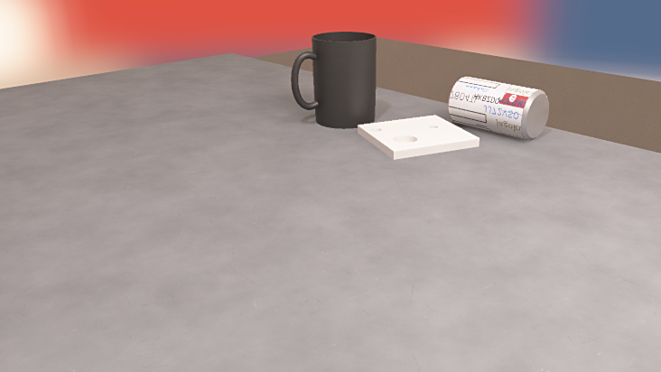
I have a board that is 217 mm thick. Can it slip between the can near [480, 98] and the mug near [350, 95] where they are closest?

No.

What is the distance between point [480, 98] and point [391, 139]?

137 mm.

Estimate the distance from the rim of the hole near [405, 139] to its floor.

8 mm.

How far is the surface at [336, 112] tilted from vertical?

2°.

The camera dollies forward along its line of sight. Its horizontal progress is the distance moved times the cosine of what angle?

23°.

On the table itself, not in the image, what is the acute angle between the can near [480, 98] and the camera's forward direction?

42°.

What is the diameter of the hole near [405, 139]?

31 mm.

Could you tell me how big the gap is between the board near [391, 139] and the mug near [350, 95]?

21 mm.

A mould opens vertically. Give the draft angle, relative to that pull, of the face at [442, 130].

89°.

